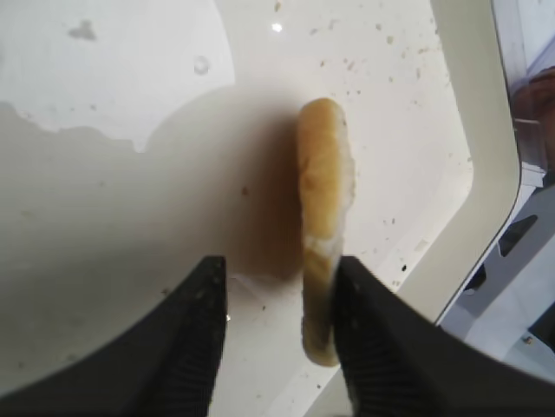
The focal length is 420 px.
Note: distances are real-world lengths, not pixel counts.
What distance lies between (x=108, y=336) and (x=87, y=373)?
0.088 m

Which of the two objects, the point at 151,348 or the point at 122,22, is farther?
the point at 122,22

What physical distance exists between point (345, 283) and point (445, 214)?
0.575 ft

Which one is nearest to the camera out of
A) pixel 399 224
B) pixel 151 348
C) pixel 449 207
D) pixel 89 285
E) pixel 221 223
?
pixel 151 348

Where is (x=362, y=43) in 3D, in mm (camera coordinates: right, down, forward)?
(35, -61, 180)

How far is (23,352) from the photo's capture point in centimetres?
12.9

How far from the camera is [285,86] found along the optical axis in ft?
0.531

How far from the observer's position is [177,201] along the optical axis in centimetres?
14.6

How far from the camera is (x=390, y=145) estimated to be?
0.684ft

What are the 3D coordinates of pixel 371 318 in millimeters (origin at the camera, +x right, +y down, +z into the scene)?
(18, 25, 84)

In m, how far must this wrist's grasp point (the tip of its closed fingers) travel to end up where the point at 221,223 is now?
0.047

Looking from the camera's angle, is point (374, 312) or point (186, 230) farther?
point (186, 230)

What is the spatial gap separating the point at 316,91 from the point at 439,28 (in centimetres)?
8.1

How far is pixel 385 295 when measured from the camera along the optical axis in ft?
0.302

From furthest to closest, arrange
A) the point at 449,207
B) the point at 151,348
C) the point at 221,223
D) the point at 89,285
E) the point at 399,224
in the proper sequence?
1. the point at 449,207
2. the point at 399,224
3. the point at 221,223
4. the point at 89,285
5. the point at 151,348

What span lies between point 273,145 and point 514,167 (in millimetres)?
162

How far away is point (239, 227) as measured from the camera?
16.5 cm

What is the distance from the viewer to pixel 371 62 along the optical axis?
0.186 m

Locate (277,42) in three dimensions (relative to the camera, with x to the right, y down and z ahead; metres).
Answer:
(-0.001, -0.053, 0.154)

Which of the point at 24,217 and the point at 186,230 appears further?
the point at 186,230

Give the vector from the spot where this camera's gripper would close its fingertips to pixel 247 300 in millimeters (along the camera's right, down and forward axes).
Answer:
(-14, 18, 56)

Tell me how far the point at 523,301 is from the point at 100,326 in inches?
18.97

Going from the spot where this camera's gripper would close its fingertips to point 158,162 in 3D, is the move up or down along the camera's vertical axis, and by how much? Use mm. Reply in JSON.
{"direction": "up", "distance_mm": 36}

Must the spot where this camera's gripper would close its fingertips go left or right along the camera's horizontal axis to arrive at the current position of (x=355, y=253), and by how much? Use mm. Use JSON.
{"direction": "right", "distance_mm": 38}

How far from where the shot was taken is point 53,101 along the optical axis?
117mm

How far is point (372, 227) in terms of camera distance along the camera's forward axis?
216mm

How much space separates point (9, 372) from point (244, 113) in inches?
4.32
